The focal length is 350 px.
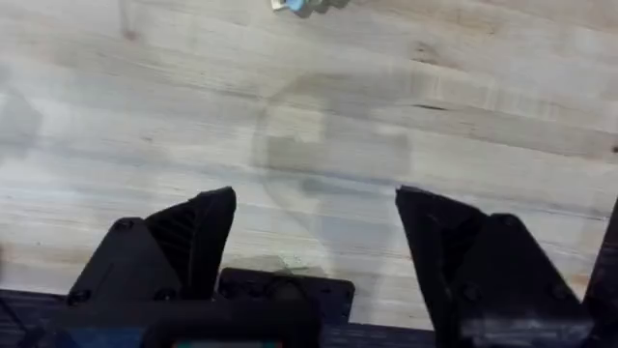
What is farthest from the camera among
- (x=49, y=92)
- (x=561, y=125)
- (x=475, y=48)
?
(x=561, y=125)

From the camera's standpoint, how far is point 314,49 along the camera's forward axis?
0.470m

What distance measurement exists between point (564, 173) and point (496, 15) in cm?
26.4

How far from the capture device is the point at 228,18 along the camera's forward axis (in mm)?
451

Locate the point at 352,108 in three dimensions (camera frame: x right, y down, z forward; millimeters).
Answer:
(55, -83, 491)

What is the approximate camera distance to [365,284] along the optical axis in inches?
21.41

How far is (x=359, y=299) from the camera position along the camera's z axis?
548mm

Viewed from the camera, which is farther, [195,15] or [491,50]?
[491,50]

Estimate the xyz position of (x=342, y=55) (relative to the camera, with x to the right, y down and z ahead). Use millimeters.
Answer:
(38, -152, 475)

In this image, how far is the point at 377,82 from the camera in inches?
19.19

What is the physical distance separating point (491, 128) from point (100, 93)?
1.771 feet

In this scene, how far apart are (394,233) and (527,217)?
0.709ft

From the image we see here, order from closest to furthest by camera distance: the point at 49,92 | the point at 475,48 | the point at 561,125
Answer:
the point at 49,92 < the point at 475,48 < the point at 561,125

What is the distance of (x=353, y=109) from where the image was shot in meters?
0.491

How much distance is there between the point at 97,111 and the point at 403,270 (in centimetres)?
48.6

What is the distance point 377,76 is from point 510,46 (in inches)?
7.73

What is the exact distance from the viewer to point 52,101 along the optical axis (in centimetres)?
44.8

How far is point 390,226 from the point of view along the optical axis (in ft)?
1.740

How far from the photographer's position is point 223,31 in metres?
0.454

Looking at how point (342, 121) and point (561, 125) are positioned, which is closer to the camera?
point (342, 121)

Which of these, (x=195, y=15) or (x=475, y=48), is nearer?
(x=195, y=15)

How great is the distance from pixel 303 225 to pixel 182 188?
0.584 feet

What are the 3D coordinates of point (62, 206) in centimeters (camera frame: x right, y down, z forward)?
(-33.8, 5.1, 47.3)
